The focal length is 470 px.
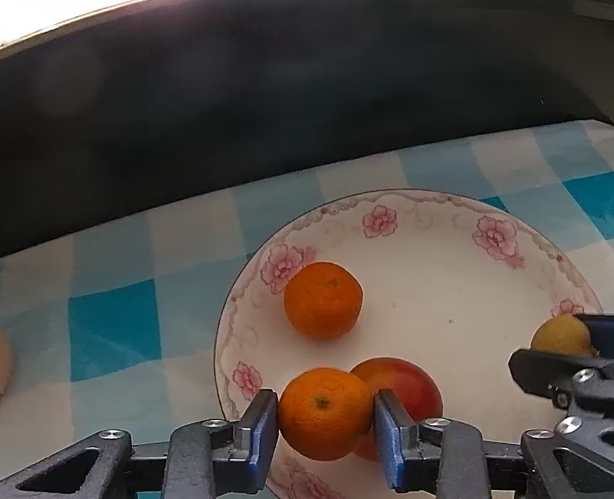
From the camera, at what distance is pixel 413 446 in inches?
4.01

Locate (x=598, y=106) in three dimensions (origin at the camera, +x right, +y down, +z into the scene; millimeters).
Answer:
(243, -128, 333)

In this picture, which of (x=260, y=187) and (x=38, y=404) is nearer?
(x=38, y=404)

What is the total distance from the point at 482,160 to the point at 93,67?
0.841ft

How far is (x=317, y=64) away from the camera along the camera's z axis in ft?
0.83

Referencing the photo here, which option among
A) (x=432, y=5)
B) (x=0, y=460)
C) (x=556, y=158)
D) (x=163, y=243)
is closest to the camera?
(x=0, y=460)

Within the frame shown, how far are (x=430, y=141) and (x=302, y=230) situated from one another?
13.6 cm

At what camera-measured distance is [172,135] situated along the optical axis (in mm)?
265

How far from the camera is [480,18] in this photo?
25.1 cm

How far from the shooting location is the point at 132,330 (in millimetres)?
248

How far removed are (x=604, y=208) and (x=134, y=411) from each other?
0.33m

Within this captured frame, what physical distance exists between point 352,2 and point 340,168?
115mm

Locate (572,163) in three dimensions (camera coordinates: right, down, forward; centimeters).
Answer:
(20.1, -7.0, 31.8)

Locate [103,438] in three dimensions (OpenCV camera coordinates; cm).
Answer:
(-4.6, 4.1, 9.3)

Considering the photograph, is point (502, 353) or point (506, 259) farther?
point (506, 259)

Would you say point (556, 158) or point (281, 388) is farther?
point (556, 158)

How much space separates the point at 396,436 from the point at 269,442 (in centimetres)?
3.4

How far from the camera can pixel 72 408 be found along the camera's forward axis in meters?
0.22

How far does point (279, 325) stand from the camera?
0.743 feet

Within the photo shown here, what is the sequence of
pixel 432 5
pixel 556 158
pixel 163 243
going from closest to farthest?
pixel 432 5
pixel 163 243
pixel 556 158

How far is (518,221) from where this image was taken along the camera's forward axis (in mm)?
239

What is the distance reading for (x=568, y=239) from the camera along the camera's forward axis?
0.27 metres

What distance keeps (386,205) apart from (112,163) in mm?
163
